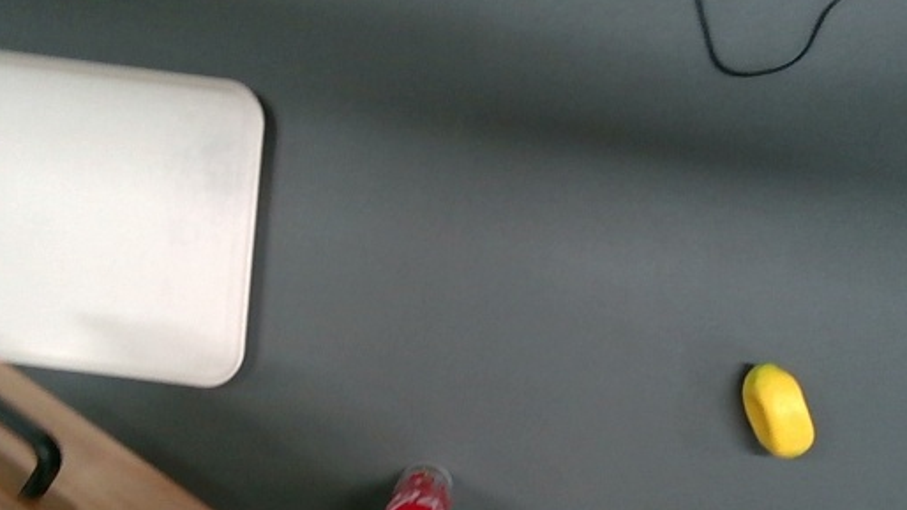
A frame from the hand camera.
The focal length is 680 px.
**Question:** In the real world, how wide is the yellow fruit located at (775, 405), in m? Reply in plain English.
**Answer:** The width of the yellow fruit located at (775, 405) is 0.051 m.

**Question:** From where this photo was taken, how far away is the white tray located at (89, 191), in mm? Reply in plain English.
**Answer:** Relative to the camera, the white tray located at (89, 191) sits at a depth of 606 mm.

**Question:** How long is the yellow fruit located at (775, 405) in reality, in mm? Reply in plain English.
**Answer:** The overall length of the yellow fruit located at (775, 405) works out to 86 mm.

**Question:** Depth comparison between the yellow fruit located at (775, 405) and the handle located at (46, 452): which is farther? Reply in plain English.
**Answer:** As for the yellow fruit located at (775, 405) and the handle located at (46, 452), the farther away is the yellow fruit.

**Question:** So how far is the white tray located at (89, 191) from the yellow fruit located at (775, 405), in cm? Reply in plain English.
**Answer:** distance from the white tray located at (89, 191) to the yellow fruit located at (775, 405) is roughly 63.6 cm

